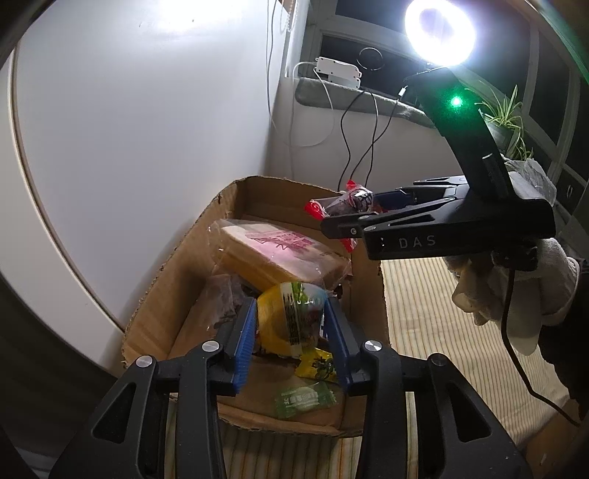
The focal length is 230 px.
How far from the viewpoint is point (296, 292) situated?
11.7 cm

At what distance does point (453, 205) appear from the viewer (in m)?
0.094

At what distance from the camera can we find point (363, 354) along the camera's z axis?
0.073 meters

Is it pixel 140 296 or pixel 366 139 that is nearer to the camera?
pixel 140 296

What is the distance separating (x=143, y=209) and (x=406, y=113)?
65.1 centimetres

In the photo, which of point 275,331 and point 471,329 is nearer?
point 275,331

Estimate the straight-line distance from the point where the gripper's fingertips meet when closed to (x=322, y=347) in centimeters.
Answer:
7.2

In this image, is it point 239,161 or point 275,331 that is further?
point 239,161

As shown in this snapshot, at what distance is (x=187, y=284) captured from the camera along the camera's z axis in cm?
19.0

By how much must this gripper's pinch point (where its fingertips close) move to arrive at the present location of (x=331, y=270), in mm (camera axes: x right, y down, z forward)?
(36, -12, 62)

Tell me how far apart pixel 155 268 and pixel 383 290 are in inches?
8.31

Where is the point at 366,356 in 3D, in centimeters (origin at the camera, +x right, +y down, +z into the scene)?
(2.8, 4.1, 7.3)

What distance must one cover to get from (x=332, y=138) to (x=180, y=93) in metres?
0.515

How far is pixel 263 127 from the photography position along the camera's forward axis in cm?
49.0

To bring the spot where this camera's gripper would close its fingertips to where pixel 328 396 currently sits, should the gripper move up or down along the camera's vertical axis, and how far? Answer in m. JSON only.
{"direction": "down", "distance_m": 0.086}

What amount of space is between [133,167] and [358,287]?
0.231 m

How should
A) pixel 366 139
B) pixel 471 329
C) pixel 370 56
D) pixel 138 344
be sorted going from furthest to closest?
pixel 370 56
pixel 366 139
pixel 471 329
pixel 138 344

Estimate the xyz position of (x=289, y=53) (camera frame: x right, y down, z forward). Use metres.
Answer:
(-0.001, -0.539, 0.473)

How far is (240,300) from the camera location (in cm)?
17.9

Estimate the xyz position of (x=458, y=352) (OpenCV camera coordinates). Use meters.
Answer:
(0.199, 0.127, 0.191)

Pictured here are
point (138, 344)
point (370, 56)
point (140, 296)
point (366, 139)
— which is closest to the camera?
point (138, 344)

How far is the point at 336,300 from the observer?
114 millimetres

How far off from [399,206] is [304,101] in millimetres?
490

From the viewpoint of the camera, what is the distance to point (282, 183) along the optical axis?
28.4 cm

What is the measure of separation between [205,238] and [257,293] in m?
0.082

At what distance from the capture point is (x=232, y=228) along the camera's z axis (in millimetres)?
196

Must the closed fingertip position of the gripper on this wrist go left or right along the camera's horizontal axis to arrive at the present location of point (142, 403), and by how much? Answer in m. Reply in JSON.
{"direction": "left", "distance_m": 0.044}
